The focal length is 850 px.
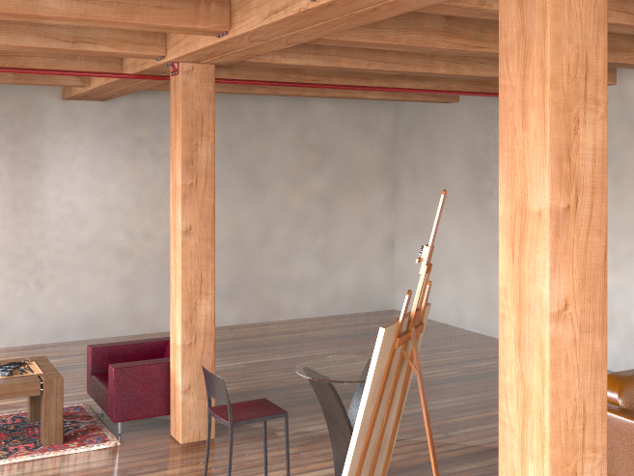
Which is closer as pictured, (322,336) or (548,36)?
(548,36)

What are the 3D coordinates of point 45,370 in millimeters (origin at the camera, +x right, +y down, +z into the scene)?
(-2237, 1083, 7377)

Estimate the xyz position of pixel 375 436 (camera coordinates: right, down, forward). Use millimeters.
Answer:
(276, 915, 4033)

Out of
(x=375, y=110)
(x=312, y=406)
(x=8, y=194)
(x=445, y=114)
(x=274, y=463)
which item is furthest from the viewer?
(x=375, y=110)

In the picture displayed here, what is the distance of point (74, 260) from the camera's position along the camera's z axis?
11268mm

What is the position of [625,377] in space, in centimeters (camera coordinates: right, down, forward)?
(222, 100, 610)

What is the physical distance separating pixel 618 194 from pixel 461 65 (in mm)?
2429

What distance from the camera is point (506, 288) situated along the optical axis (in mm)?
3261

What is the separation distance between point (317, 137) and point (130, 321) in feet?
12.1

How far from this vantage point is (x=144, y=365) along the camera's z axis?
7.31m

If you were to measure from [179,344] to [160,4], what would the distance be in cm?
292

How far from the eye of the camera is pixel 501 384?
3318mm

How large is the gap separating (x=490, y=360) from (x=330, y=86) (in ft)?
12.3

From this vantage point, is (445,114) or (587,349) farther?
(445,114)

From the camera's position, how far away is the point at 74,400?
28.0 ft

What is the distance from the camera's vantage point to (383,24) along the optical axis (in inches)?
236

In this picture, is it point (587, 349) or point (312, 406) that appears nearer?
point (587, 349)

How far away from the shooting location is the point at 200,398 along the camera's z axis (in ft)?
23.6

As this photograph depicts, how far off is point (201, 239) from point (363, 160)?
6261 mm

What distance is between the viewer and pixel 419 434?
728 centimetres

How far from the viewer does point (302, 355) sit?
33.8 feet

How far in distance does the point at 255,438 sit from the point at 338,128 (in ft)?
21.3

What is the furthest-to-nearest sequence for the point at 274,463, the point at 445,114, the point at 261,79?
the point at 445,114, the point at 261,79, the point at 274,463
